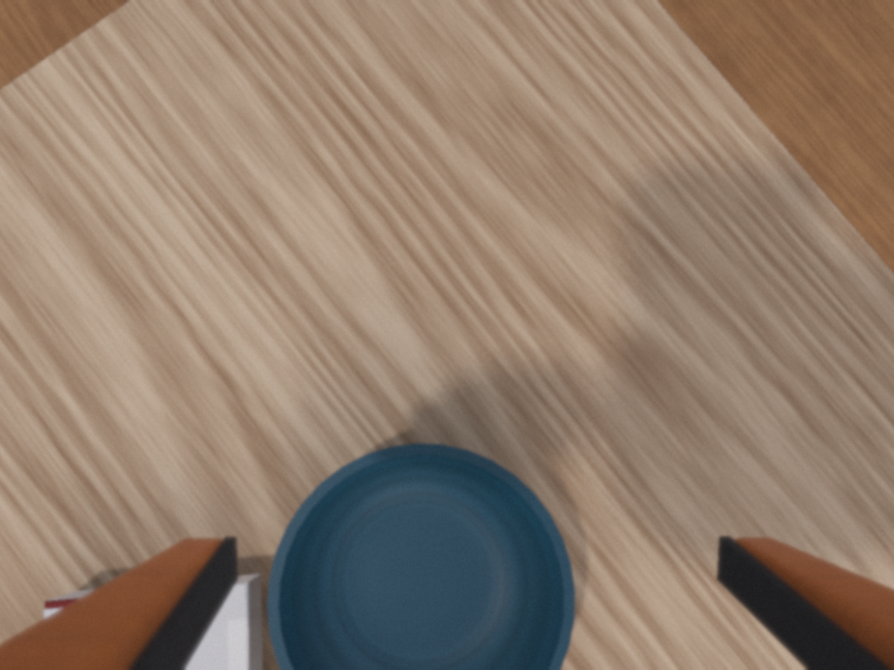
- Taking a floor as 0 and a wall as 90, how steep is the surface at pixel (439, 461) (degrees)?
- around 58°
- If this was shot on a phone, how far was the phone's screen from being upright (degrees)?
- around 82°
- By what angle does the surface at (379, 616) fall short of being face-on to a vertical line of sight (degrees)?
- around 0°
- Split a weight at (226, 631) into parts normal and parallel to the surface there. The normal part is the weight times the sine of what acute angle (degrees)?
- around 81°
